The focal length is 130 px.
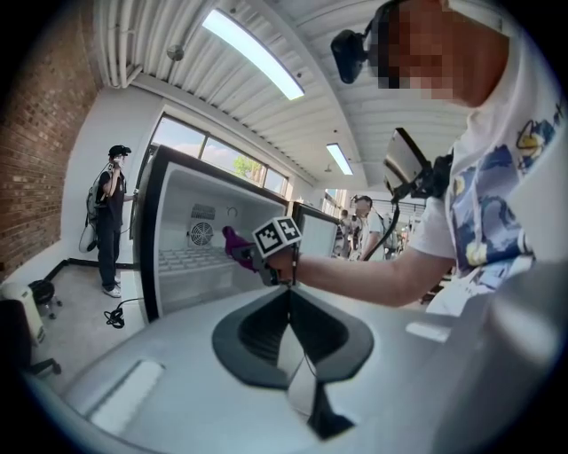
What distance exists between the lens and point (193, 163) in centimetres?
17.5

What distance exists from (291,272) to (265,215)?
240 mm

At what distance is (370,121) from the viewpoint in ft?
4.760

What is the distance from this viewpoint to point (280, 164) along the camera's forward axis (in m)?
3.319

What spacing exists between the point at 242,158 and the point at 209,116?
1179 millimetres

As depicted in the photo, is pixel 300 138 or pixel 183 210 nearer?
pixel 183 210

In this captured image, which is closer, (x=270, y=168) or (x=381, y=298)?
(x=381, y=298)

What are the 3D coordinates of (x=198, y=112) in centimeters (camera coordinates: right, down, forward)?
(-143.1, -179.9, 156.5)

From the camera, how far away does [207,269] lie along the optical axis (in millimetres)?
278

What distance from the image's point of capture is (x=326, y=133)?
2.060 m

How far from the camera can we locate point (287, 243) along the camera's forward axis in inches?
10.37

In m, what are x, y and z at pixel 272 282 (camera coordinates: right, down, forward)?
(-0.034, 0.142, 0.299)

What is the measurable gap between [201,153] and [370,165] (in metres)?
3.513

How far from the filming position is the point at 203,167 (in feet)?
0.625

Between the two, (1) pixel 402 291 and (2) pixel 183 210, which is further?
(2) pixel 183 210

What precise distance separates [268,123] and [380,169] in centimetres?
264.9

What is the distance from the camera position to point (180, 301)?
0.352m
